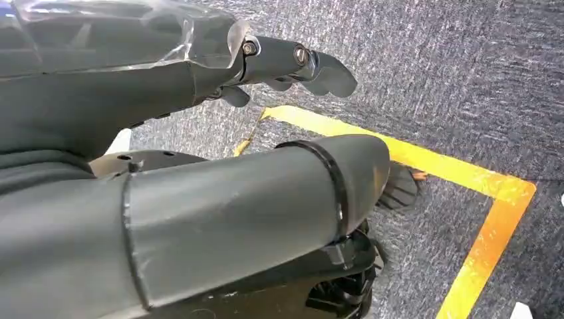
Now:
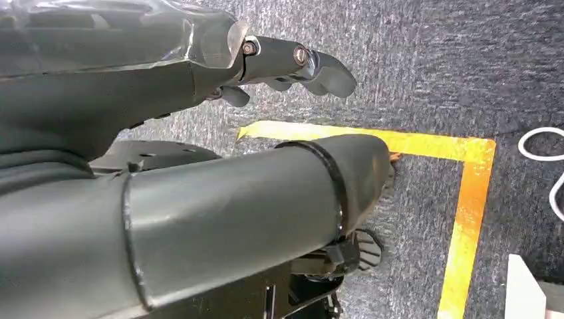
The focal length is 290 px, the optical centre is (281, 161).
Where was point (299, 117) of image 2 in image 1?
[329, 111]
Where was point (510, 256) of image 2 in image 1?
[517, 304]
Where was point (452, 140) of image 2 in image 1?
[488, 173]
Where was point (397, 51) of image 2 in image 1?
[452, 64]
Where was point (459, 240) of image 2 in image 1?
[467, 274]
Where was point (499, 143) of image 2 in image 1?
[541, 189]
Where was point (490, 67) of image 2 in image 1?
[556, 105]
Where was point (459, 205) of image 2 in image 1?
[477, 240]
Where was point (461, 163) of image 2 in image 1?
[491, 199]
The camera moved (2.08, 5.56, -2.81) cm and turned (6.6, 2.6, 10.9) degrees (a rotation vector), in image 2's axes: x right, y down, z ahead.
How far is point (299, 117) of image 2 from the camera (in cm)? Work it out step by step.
Same point in image 1: (329, 111)
Lens distortion: small
With the camera's turn undone = (329, 111) rotated by (-6.6, -2.6, -10.9) degrees = (308, 138)
Shift in y = 138 - 117 = 21 px
Pixels from centre = 138 - 161 = -23 px
Depth = (focal length * move down - pixels from centre * move ahead) / shift = (290 * 5.56 - (-23) * (-2.81)) / 21 = (1612.4 - 64.63) / 21 = 1547.77 / 21 = 73.7 cm
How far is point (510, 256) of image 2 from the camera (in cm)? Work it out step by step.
Same point in image 1: (517, 304)
Lens distortion: small
With the camera's turn undone = (517, 304) rotated by (-6.6, -2.6, -10.9) degrees = (534, 293)
Shift in y = 293 - 256 = 37 px
Pixels from centre = 293 - 161 = 132 px
Depth = (focal length * move down - pixels from centre * move ahead) / shift = (290 * 5.56 - 132 * (-2.81)) / 37 = (1612.4 - (-370.92)) / 37 = 1983.32 / 37 = 53.6 cm
